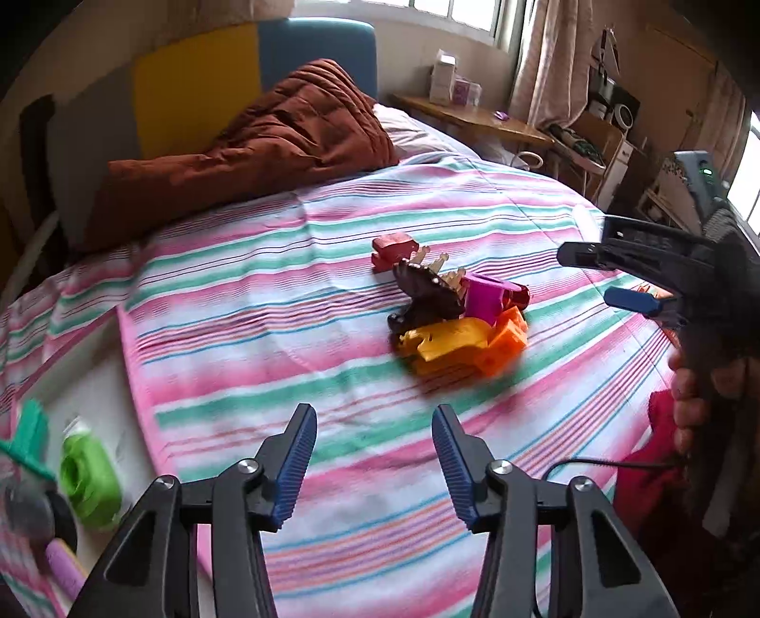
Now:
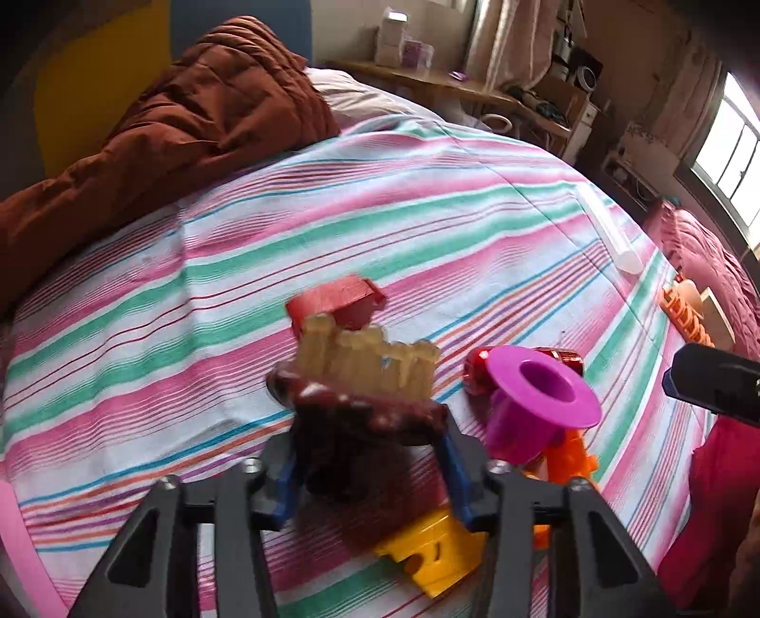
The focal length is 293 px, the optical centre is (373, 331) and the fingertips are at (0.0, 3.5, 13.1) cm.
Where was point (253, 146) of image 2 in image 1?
[345, 165]
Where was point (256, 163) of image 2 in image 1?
[345, 176]
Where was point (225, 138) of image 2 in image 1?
[326, 156]
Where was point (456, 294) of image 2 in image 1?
[460, 256]
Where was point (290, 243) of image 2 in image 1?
[368, 222]
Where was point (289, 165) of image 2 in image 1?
[367, 180]
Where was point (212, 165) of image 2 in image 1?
[318, 172]
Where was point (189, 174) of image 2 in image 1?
[302, 175]
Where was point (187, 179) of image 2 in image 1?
[300, 178]
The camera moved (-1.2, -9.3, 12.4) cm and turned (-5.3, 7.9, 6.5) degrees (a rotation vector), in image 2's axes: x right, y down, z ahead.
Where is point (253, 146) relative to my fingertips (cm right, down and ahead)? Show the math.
In image 1: (345, 165)
Lens distortion: too large to triangulate
Depth ≈ 20.4 cm
Right of the camera ≈ -10.6 cm
Down from the camera ≈ -16.3 cm
From the fingertips = (right, down, depth) − fingertips = (-10.6, -16.3, 20.4) − (0.0, 3.5, 13.1) = (-10.6, -19.8, 7.3) cm
Is that point where the fingertips would close? no
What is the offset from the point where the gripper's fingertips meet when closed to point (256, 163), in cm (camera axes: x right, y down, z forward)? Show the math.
In image 1: (345, 176)
Lens distortion: too large to triangulate
Depth ≈ 21.3 cm
Right of the camera ≈ -10.4 cm
Down from the camera ≈ -14.9 cm
From the fingertips = (right, down, depth) − fingertips = (-10.4, -14.9, 21.3) − (0.0, 3.5, 13.1) = (-10.4, -18.4, 8.2) cm
Is that point where the fingertips would close? no
